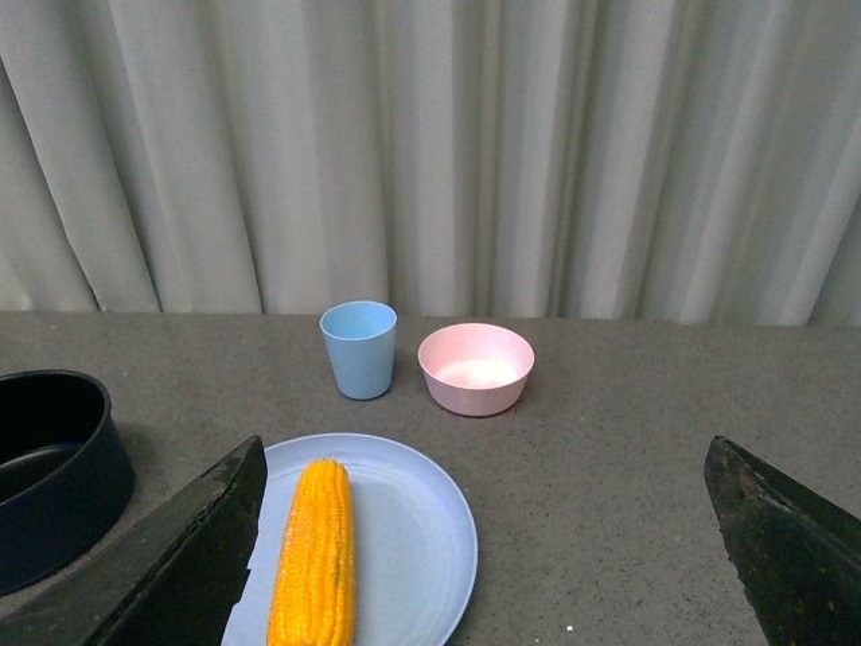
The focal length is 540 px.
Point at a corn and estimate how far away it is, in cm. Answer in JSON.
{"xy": [311, 556], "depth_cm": 34.2}
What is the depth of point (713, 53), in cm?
57.2
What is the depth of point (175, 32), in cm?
54.5
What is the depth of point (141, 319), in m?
0.722
